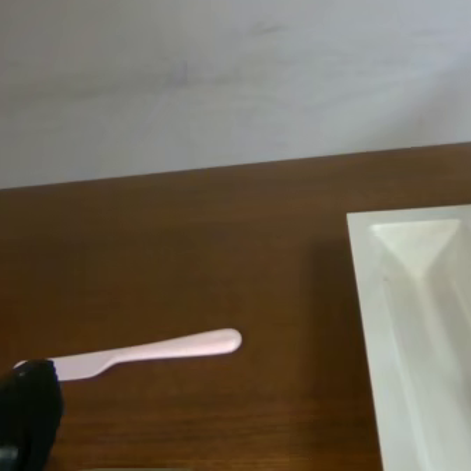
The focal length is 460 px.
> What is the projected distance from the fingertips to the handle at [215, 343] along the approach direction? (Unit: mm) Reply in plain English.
To be level with the handle at [215, 343], the gripper must still advance 187 mm.
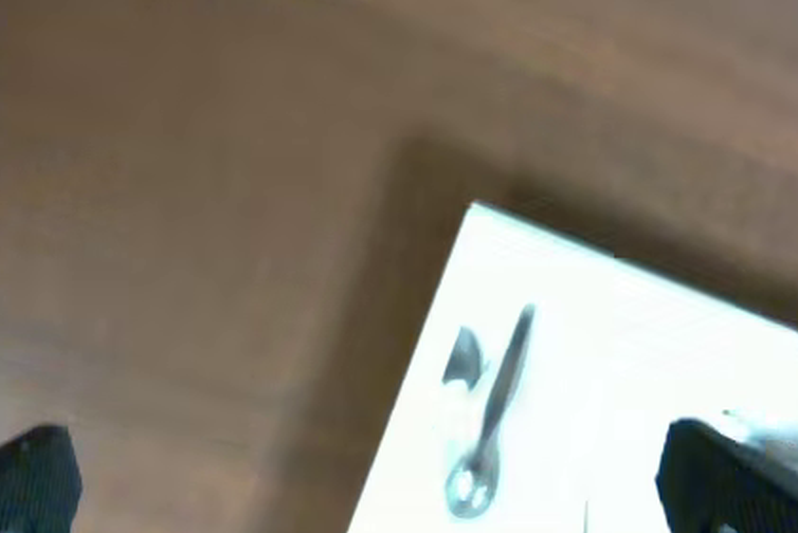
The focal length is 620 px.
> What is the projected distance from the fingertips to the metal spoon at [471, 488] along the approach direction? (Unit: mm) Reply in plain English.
To be level with the metal spoon at [471, 488], the gripper must still advance 190 mm.
